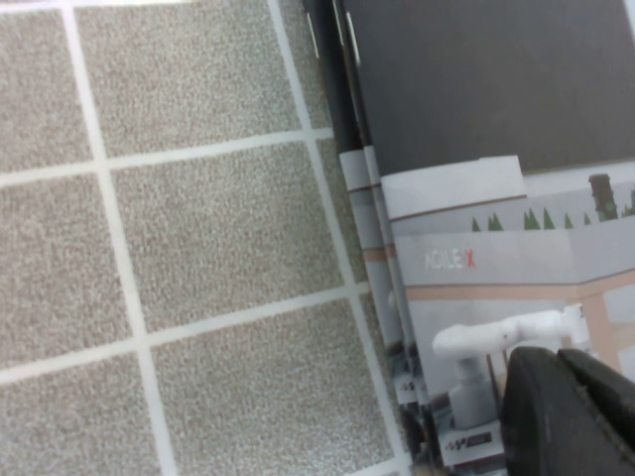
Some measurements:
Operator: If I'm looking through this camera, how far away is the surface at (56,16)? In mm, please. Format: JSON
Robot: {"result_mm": 103}
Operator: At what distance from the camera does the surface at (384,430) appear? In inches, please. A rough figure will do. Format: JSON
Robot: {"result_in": 4}
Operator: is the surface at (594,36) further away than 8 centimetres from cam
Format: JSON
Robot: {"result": true}
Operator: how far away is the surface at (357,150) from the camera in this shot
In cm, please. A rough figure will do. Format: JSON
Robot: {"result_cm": 11}
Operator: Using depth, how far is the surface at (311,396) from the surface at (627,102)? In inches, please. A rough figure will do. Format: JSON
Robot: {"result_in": 4}
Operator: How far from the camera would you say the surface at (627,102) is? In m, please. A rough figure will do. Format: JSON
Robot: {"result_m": 0.13}
